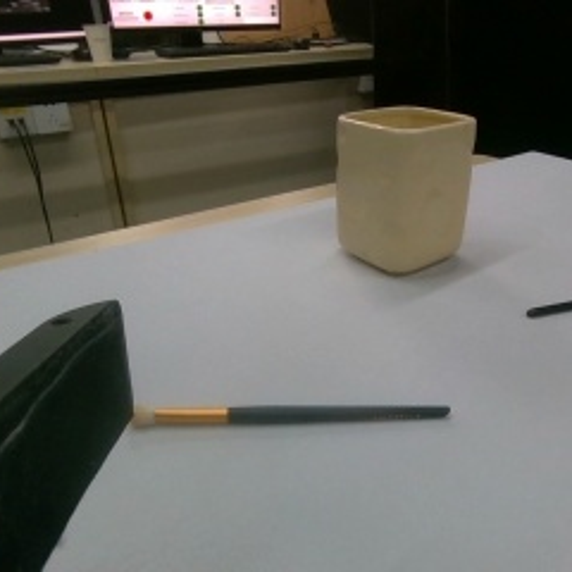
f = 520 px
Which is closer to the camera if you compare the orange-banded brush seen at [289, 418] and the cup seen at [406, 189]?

The orange-banded brush is closer.

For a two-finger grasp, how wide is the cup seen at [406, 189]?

The cup seen at [406, 189]: about 9.9 cm.

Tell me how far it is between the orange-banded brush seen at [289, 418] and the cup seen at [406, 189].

About 18.3 cm, straight-line.

